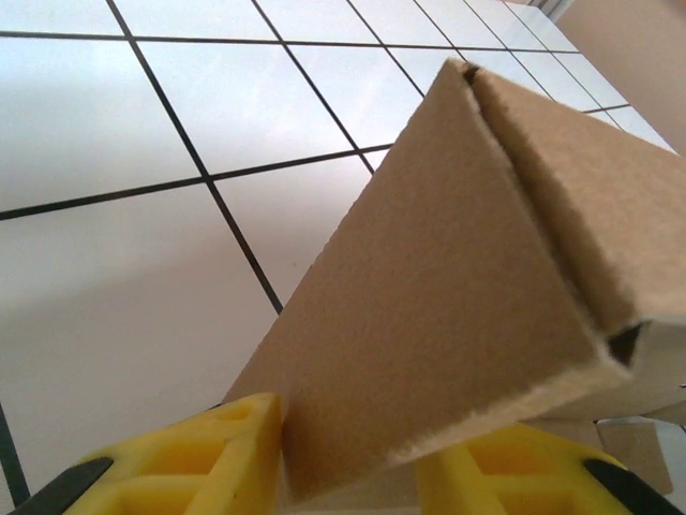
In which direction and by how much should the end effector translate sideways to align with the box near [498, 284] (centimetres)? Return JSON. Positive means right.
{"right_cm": 1.6}
